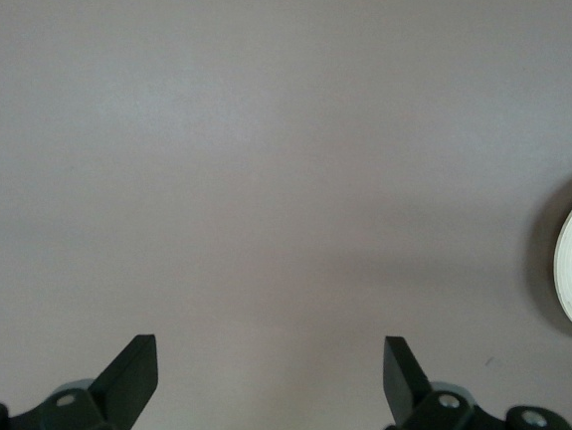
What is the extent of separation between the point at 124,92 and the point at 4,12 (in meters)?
0.211

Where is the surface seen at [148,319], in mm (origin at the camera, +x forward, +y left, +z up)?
(654, 231, -175)

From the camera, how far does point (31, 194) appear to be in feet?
2.064

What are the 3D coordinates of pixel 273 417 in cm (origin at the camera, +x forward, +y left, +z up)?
(67.3, 2.2, -35.4)

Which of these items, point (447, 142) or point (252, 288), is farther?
point (252, 288)

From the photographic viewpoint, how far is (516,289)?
618 mm

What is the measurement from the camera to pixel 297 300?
0.636 m

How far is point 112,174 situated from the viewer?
0.618m

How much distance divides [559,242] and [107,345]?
74.6cm

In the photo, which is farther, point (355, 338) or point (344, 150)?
point (355, 338)

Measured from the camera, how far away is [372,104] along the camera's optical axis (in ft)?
1.908

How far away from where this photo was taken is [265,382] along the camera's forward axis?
66.3 cm

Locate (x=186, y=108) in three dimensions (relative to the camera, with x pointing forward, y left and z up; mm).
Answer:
(596, 153, 164)

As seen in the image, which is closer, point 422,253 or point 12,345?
point 422,253

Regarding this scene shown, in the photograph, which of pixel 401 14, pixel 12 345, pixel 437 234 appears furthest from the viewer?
pixel 12 345

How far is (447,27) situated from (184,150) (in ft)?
1.434

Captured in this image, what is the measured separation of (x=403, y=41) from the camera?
1.855 feet

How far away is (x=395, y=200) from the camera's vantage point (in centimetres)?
60.3

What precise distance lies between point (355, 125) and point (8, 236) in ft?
1.947

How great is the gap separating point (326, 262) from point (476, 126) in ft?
1.022

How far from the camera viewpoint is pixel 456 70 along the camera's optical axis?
0.568m

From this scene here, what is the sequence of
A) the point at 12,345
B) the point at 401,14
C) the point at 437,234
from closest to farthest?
the point at 401,14
the point at 437,234
the point at 12,345

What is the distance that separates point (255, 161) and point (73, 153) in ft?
0.954
